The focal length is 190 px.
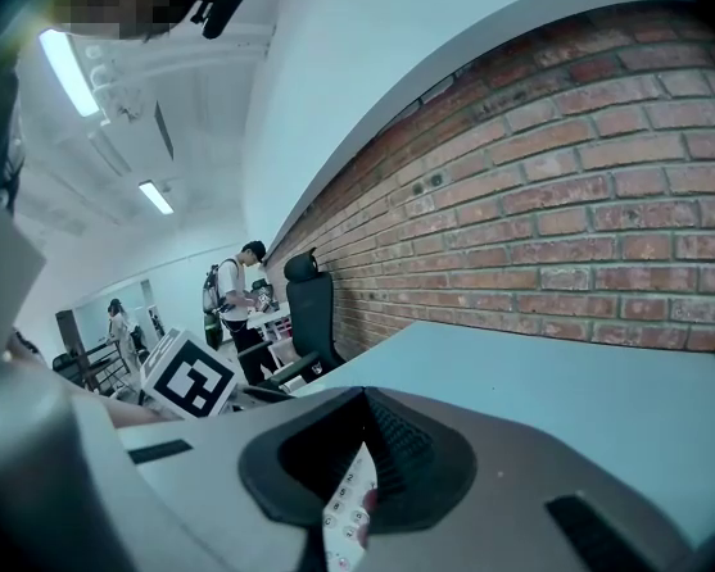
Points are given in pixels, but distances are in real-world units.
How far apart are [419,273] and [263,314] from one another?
1.582 m

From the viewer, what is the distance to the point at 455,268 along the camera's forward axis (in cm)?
52.5

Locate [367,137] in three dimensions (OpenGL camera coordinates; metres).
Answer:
(0.029, 0.498, -0.565)

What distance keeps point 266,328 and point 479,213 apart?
65.57 inches

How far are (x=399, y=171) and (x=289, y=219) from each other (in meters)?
0.960

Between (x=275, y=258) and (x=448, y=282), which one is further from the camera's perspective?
(x=275, y=258)

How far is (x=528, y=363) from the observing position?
0.979ft

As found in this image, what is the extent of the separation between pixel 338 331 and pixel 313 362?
0.641m

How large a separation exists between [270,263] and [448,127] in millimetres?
3222

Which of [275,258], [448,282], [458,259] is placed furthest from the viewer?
[275,258]

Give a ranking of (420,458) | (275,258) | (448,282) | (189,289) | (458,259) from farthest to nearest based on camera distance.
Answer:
(189,289)
(275,258)
(448,282)
(458,259)
(420,458)

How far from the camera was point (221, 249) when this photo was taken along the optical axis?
3785mm

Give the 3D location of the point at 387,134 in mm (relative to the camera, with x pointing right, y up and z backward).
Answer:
(94, 520, -564)

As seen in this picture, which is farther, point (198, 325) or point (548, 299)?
point (198, 325)

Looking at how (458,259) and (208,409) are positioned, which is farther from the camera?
(458,259)

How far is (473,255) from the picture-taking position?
46.7 centimetres

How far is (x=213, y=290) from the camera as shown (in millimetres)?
1459

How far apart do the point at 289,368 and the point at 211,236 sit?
4.388 meters

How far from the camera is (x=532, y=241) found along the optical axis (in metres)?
0.333

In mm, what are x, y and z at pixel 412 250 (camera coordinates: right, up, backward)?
(188, 122, -642)

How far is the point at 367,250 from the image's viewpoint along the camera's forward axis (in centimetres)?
85.5

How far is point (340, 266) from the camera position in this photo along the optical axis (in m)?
1.103

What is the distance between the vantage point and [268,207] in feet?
5.275
